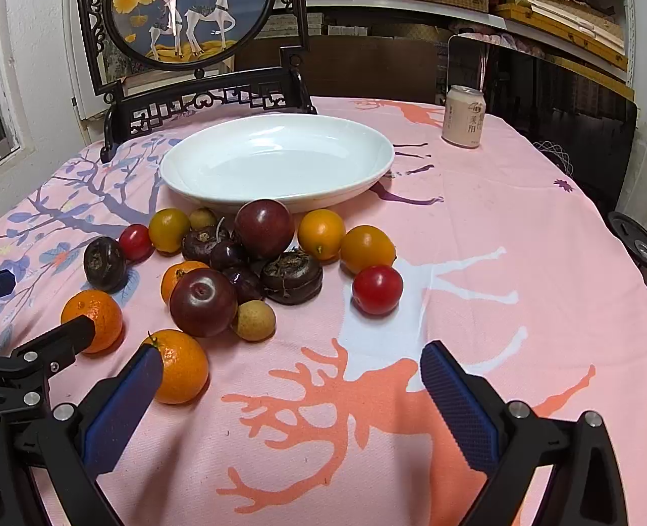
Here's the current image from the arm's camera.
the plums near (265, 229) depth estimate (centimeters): 19.1
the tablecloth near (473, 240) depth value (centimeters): 25.1
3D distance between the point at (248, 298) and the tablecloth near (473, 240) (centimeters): 19.5
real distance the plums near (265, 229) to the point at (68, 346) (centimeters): 13.3
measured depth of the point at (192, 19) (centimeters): 37.6
